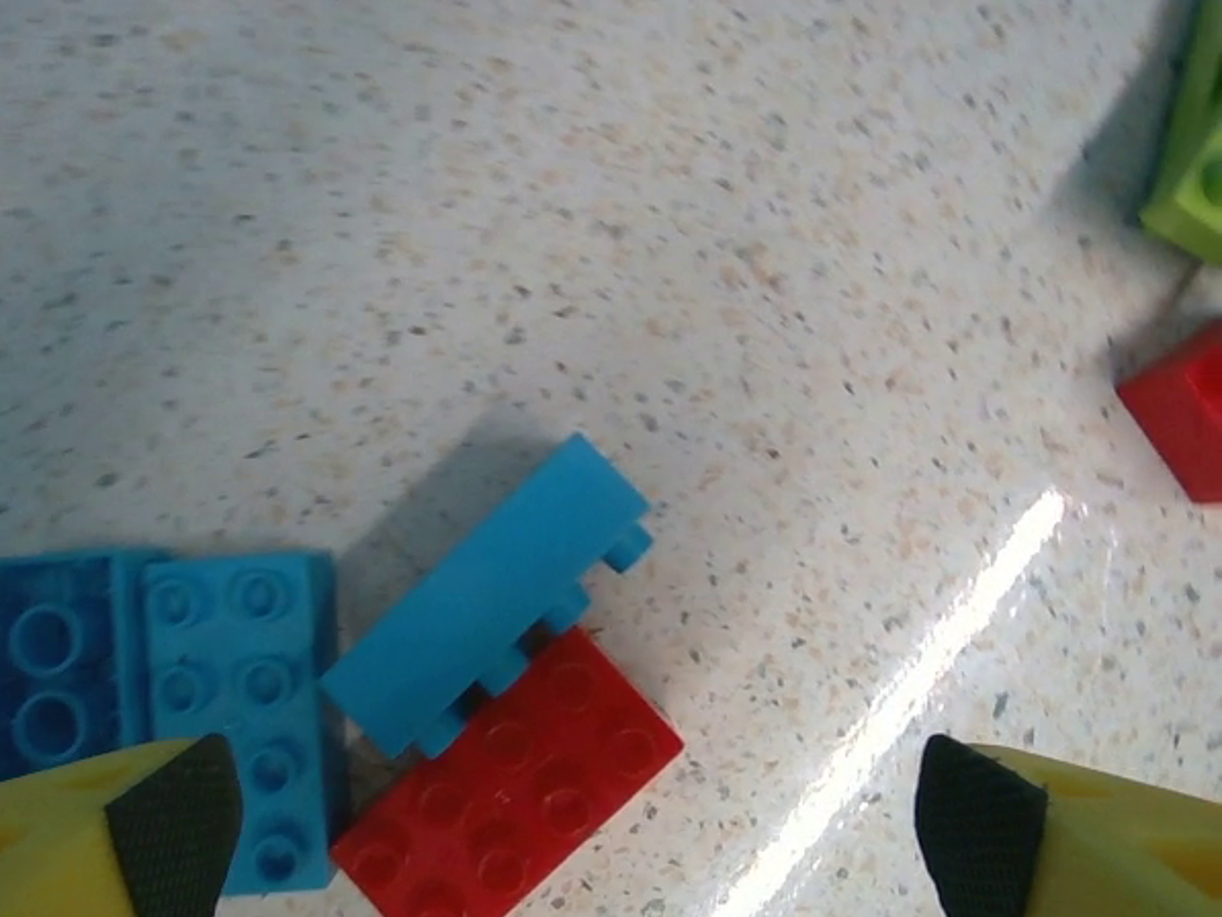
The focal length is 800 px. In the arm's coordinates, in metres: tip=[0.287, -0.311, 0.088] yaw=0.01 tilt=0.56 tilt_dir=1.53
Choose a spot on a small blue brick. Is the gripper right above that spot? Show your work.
Small blue brick: at (50, 645)
Where the gripper would land: (570, 699)
Error right in the picture ~ -0.098 m
Error up in the picture ~ 0.010 m
Picture right, in the arm's axes = (cos(yaw), sin(yaw)) = (cos(0.01), sin(0.01)) = (1.000, 0.010)
Picture up, in the arm's axes = (-sin(yaw), cos(yaw)) = (-0.010, 1.000)
Move = error right * picture right + error up * picture up = -0.098 * (1.000, 0.010) + 0.010 * (-0.010, 1.000) = (-0.098, 0.009) m
Target = tip + move = (0.287, -0.311) + (-0.098, 0.009) = (0.189, -0.302) m
Distance to move = sqrt((-0.098)**2 + 0.009**2) = 0.098 m
Lined up (within 0.02 m)? 0.098 >= 0.02, so no
